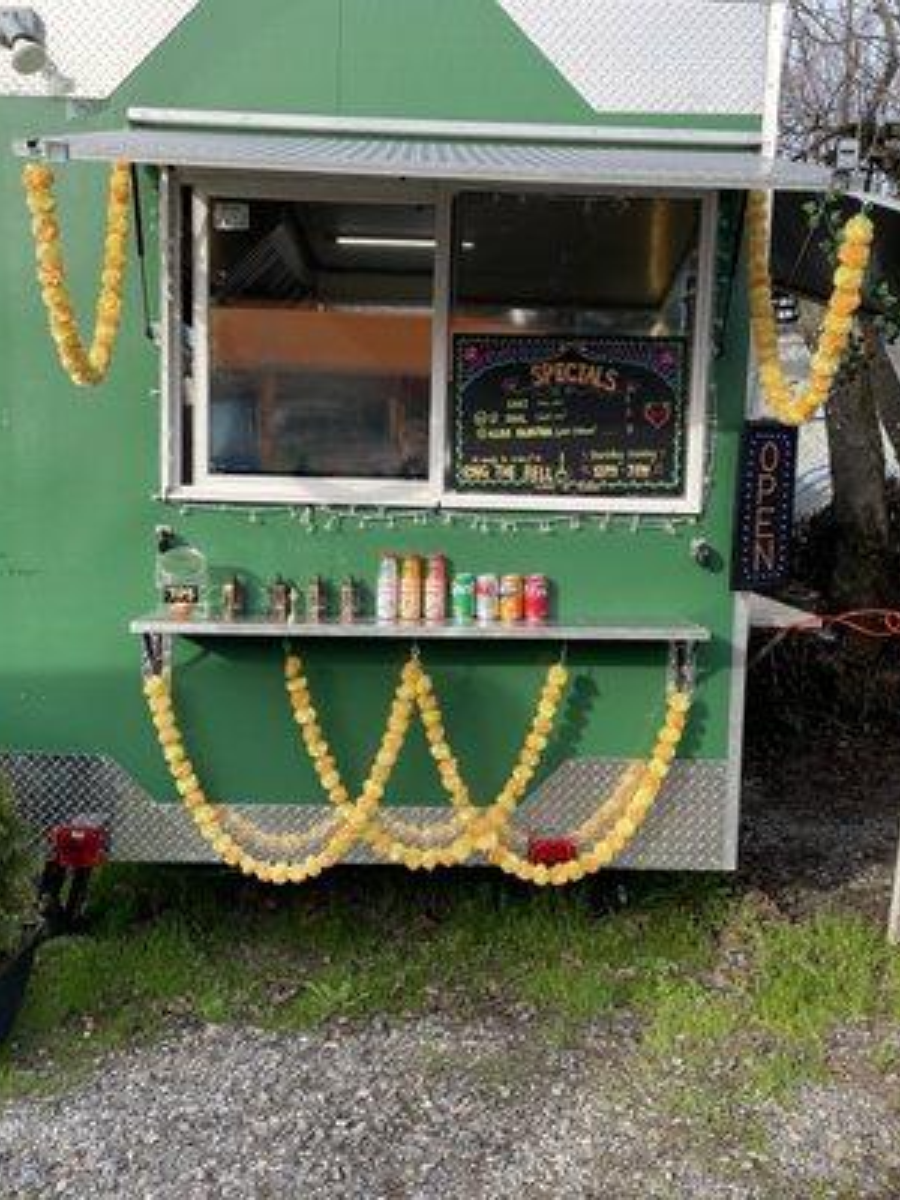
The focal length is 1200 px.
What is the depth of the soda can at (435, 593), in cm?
359.6
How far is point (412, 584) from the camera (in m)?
3.596
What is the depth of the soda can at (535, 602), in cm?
361.5
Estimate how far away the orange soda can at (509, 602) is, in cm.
361.9
